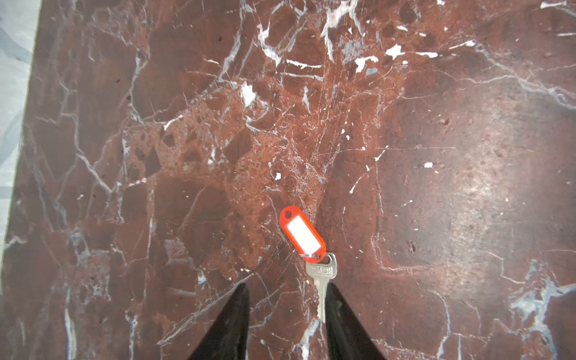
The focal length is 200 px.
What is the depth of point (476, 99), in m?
0.136
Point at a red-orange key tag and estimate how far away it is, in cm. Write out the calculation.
Position in the image: (298, 229)
Edges: (291, 241), (313, 227)
Apparent size = √((313 − 291)² + (241 − 227)²) = 26 px
Actual size ≈ 2.2 cm
Depth = focal length × actual size ÷ apparent size = 200 × 2.2 ÷ 26 = 16.9 cm
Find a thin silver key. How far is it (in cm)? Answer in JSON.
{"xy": [322, 271], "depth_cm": 16.3}
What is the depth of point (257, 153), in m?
0.185
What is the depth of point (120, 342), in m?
0.233
